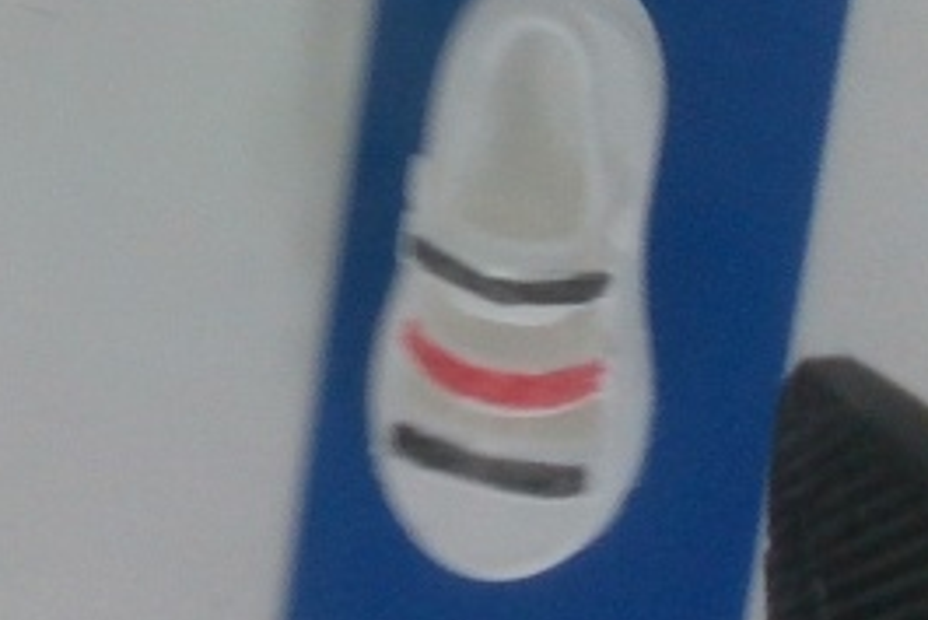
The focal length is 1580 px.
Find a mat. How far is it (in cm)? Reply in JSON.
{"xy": [740, 138], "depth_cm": 32.8}
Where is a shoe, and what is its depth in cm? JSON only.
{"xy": [520, 278], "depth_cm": 31.6}
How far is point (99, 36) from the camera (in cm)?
37.7
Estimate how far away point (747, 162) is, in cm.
32.8
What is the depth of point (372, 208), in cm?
35.1
